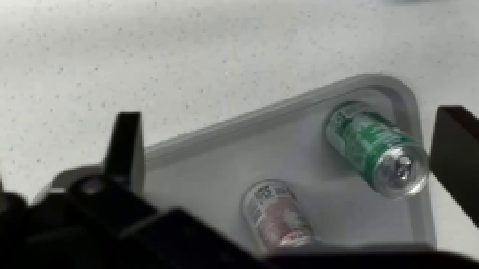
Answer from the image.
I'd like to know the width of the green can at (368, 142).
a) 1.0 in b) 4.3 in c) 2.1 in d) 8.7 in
c)

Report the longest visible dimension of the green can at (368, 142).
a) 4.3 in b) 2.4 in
a)

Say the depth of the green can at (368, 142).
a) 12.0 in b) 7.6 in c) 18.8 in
c)

